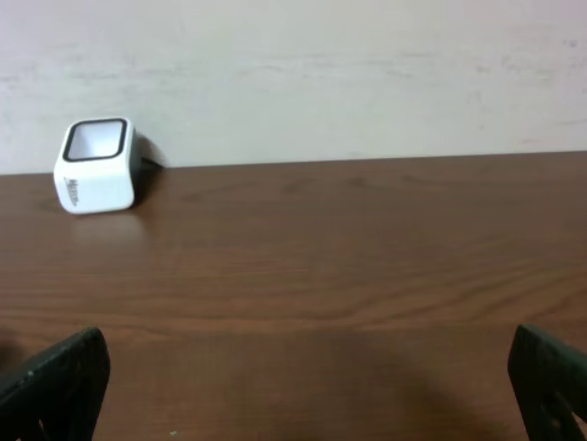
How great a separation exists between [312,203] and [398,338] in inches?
8.71

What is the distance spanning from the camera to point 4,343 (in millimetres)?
326

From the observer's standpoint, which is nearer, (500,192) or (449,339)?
(449,339)

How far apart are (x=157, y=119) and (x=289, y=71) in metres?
0.197

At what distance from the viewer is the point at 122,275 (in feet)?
1.285

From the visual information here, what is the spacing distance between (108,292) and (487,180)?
0.468 metres

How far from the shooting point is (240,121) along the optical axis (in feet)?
1.842

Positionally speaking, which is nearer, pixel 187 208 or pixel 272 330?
pixel 272 330

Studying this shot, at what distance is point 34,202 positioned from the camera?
0.526m

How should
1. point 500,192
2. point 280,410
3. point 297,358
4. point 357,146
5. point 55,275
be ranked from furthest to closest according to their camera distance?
point 357,146, point 500,192, point 55,275, point 297,358, point 280,410

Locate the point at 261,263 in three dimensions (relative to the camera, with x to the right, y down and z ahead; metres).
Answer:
(-0.032, 0.043, 0.395)

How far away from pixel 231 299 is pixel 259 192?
19.6cm

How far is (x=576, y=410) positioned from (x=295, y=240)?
0.357 metres

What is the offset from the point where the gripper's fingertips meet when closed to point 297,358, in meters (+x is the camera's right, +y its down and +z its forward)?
(0.001, 0.069, 0.203)

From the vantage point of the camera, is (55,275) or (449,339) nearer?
(449,339)

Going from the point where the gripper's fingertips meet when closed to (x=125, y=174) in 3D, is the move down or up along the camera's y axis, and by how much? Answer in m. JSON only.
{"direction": "up", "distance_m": 0.088}

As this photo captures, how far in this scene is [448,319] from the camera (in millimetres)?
321

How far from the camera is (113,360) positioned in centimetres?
30.5

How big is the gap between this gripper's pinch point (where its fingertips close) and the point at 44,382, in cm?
5.3

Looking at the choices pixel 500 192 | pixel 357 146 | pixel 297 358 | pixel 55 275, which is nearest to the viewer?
pixel 297 358

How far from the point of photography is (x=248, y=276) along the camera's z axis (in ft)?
1.247

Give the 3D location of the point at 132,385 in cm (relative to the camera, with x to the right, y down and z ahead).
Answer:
(-11.5, 11.8, 28.6)

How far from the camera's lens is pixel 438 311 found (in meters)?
0.328

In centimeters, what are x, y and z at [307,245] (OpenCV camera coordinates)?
(1.5, 2.6, 41.7)

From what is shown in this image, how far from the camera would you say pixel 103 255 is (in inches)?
16.58

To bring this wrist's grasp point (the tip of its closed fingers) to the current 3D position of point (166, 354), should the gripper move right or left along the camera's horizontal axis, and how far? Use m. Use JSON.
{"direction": "left", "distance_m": 0.100}

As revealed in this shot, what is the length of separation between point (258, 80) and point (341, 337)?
1.201 feet
